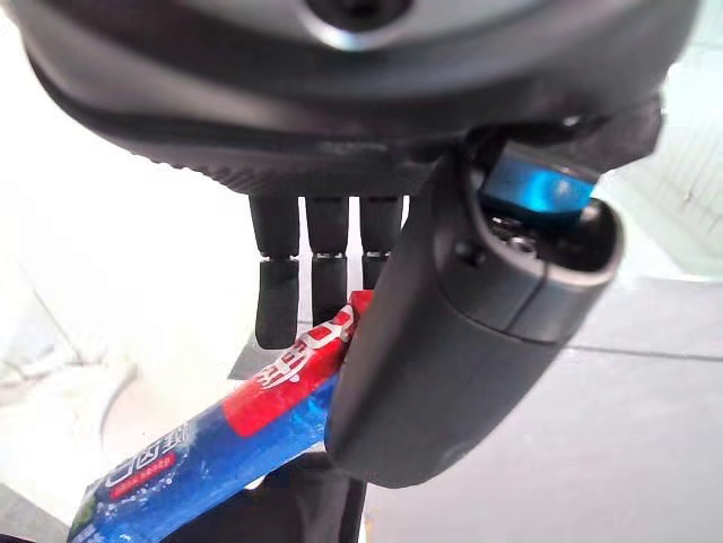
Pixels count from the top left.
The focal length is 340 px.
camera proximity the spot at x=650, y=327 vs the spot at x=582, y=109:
the spot at x=582, y=109
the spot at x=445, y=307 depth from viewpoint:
2 inches
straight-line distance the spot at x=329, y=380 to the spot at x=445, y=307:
2 inches
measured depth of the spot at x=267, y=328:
6 inches
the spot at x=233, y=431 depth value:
4 inches
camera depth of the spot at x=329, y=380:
4 inches
